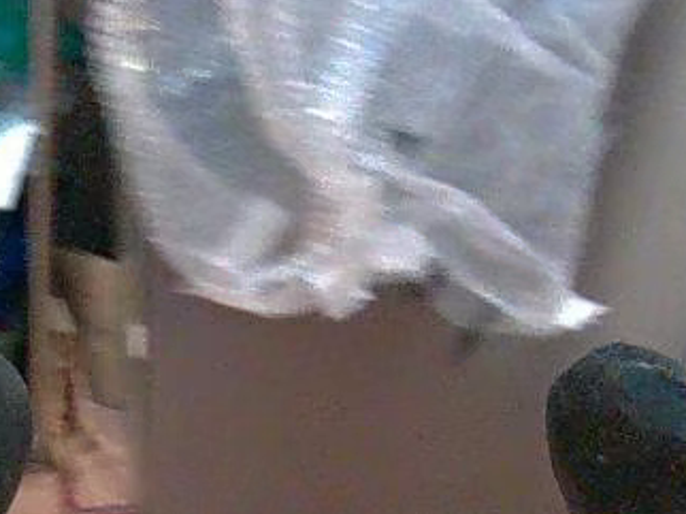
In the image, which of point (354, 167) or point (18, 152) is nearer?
point (354, 167)

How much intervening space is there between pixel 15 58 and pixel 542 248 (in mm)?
595

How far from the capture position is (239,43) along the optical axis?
57.6 centimetres

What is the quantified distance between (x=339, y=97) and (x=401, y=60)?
0.154ft

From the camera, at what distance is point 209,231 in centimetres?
64.6

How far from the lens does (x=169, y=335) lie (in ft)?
2.410

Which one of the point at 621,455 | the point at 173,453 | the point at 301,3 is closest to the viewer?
the point at 621,455

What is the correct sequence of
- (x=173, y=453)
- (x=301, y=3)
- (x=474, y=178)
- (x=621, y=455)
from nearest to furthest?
1. (x=621, y=455)
2. (x=301, y=3)
3. (x=474, y=178)
4. (x=173, y=453)

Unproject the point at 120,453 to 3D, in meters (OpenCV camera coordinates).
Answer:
(-0.271, 0.237, 1.027)

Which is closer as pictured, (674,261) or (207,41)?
(207,41)

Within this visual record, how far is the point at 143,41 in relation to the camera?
589mm

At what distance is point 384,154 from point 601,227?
0.291 m

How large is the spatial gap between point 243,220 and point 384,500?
42.7 centimetres

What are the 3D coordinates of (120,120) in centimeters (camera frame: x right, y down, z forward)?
(-15.7, -9.6, 61.5)

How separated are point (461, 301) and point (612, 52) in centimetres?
21.5

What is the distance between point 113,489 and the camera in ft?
3.306

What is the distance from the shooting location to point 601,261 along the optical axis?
2.767ft

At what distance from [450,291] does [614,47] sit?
0.699 feet

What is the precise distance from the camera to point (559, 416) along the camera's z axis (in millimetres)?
104

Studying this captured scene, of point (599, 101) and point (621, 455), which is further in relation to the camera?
point (599, 101)

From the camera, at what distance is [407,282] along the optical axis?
0.764 m

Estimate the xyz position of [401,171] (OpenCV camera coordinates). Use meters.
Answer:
(0.039, -0.058, 0.629)

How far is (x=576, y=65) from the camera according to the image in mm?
680
